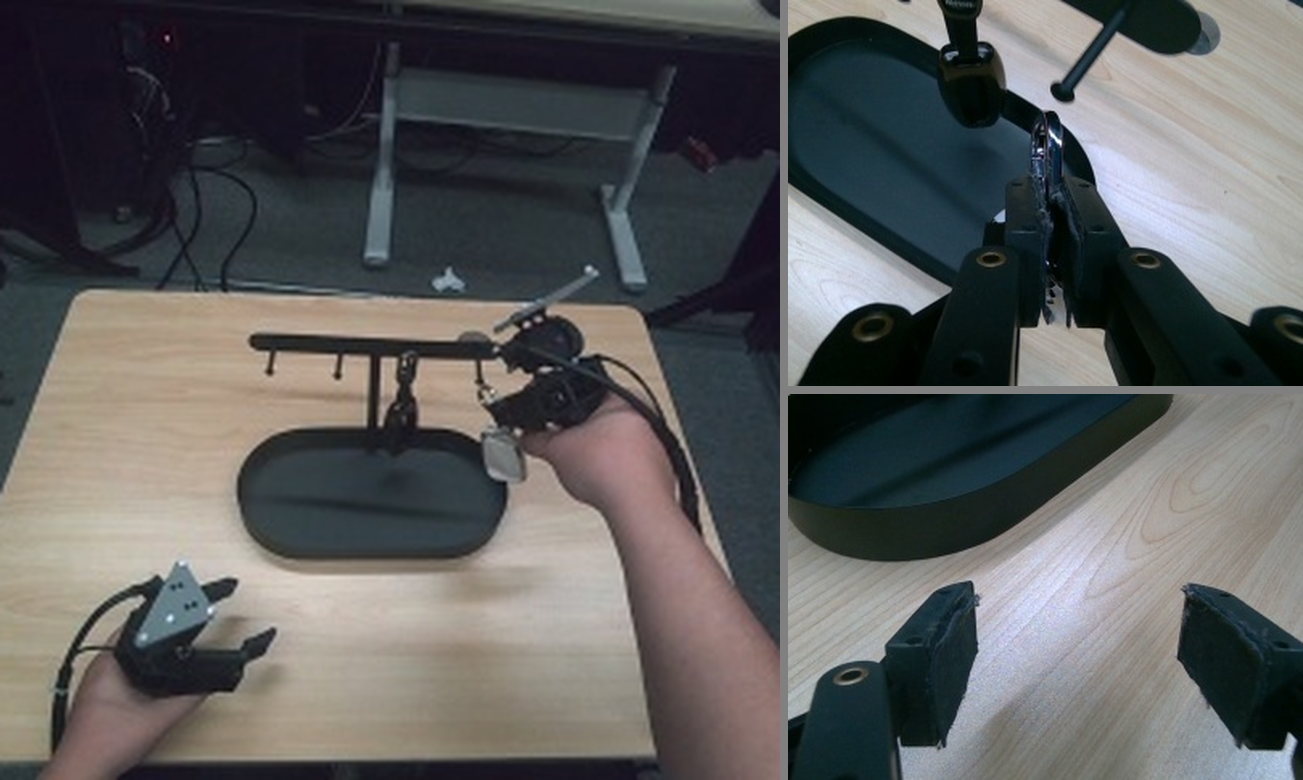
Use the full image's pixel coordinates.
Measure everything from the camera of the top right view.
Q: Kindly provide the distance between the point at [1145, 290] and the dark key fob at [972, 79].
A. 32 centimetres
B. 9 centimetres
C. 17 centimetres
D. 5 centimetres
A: C
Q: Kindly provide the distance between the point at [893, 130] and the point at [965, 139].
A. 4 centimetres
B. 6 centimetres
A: B
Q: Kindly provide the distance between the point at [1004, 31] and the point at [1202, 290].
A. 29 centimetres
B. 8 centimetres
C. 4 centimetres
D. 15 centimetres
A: A
